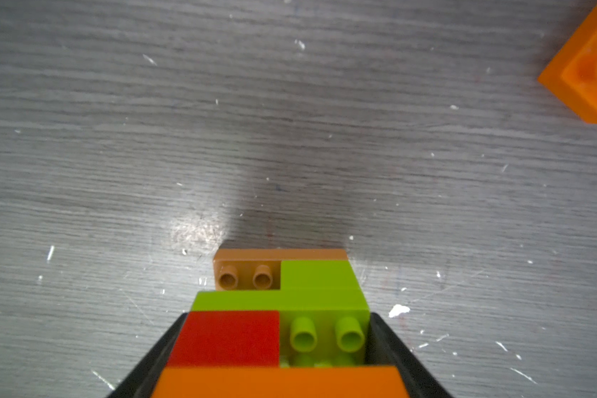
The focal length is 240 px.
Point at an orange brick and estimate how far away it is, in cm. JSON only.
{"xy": [366, 382], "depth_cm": 6.1}
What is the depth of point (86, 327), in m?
0.133
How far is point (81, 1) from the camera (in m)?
0.090
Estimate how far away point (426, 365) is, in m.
0.135
